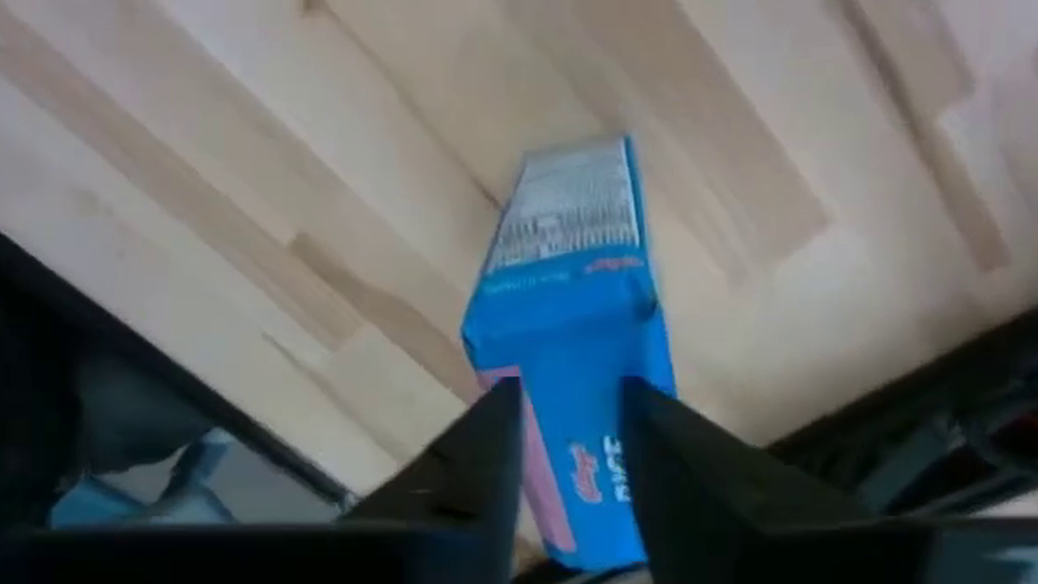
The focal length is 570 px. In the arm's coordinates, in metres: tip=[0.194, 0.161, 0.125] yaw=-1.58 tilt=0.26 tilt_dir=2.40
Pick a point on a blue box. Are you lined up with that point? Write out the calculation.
Blue box: at (568, 332)
Going straight down, the gripper lands at: (585, 397)
Offset right in the picture ≈ -0.004 m
Offset up in the picture ≈ 0.014 m
Picture right, in the arm's axes = (cos(yaw), sin(yaw)) = (cos(-1.58), sin(-1.58)) = (-0.009, -1.000)
Picture up, in the arm's axes = (-sin(yaw), cos(yaw)) = (1.000, -0.009)
Move = offset right · picture right + offset up · picture up = -0.004 · (-0.009, -1.000) + 0.014 · (1.000, -0.009) = (0.014, 0.004) m
Goal = tip + move = (0.194, 0.161) + (0.014, 0.004) = (0.208, 0.165) m
Length of the move = √(0.014² + 0.004²) = 0.015 m
Lined up (within 0.02 m)? 0.015 < 0.02, so yes
